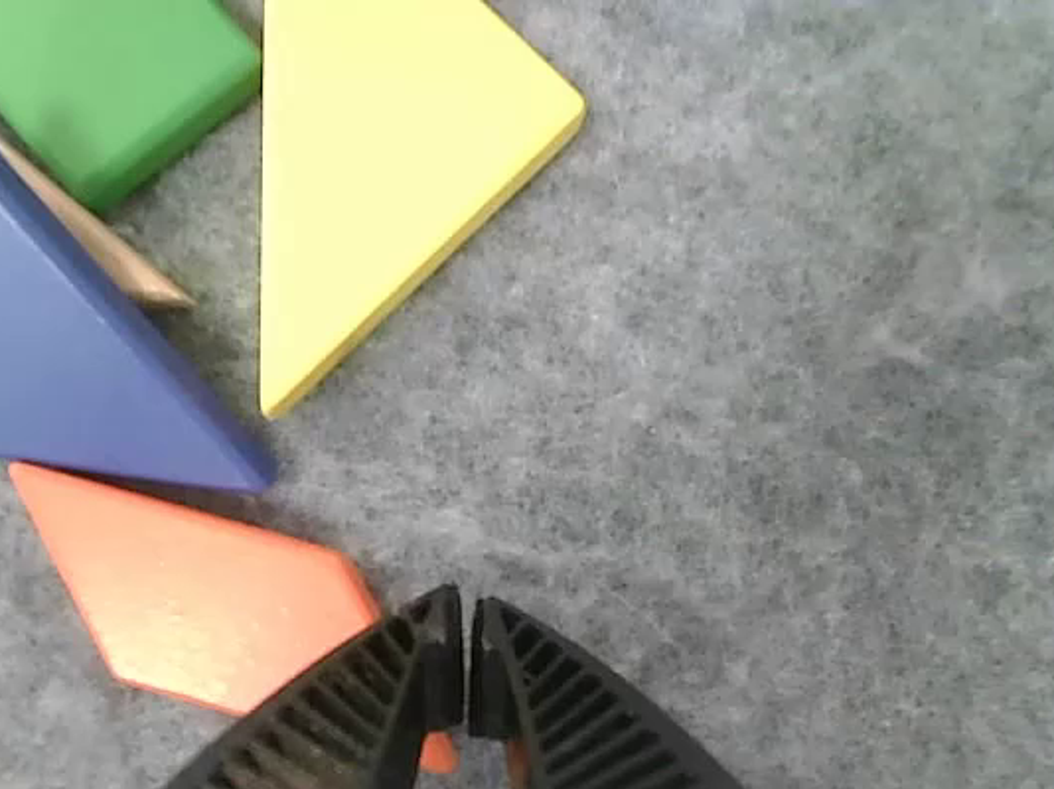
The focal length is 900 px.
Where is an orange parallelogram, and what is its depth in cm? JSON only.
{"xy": [200, 602], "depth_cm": 13.3}
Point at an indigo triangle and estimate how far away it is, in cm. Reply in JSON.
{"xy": [40, 336], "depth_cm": 12.9}
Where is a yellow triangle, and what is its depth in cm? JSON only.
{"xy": [379, 176], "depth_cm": 14.1}
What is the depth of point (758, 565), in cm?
14.3
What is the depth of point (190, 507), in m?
0.142
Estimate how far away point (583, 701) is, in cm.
10.4
